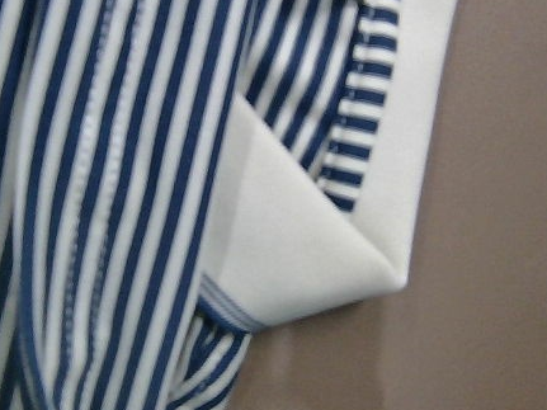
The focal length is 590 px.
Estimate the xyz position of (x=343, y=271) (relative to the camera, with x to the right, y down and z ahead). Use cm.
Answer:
(1.6, 1.6, 14.2)

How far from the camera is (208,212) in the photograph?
0.423 ft

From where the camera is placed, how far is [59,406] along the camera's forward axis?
0.12 metres

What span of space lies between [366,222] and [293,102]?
0.114 feet

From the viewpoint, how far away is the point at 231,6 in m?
0.13

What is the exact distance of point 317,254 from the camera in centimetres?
14.0

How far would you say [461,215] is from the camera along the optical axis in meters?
0.17

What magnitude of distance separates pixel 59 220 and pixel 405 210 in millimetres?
85

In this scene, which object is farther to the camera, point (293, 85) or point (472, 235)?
point (472, 235)

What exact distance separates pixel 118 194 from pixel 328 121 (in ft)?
0.18

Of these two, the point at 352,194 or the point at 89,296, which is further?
the point at 352,194

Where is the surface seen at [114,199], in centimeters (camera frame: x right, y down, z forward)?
(-3.4, -0.1, 12.2)

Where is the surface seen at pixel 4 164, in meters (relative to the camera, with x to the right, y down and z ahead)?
(-0.056, -0.008, 0.118)

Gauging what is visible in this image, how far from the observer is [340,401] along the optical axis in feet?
0.54

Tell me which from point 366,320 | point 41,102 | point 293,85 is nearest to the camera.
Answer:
point 41,102

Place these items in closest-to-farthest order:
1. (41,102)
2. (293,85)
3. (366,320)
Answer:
1. (41,102)
2. (293,85)
3. (366,320)

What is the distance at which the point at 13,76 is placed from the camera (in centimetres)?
11.5

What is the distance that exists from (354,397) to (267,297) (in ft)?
0.16

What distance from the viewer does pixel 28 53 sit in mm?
116

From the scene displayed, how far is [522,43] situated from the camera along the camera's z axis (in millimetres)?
174

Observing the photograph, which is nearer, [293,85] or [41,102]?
[41,102]

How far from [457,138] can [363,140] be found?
3.9 centimetres

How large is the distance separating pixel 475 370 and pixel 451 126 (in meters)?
0.07
